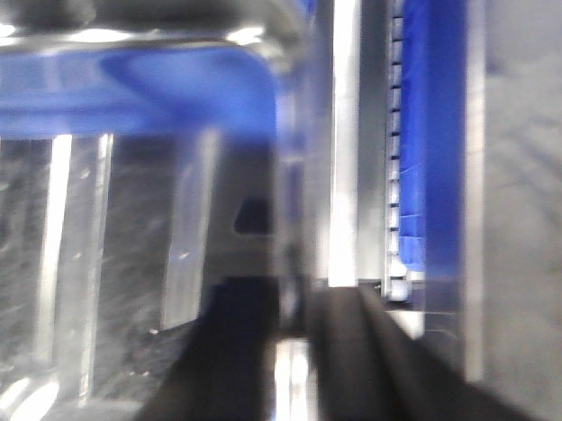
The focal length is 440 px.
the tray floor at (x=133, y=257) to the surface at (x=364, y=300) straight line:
19 cm
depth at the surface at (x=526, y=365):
18 cm
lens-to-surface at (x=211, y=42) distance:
23 cm
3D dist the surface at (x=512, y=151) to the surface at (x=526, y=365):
9 cm
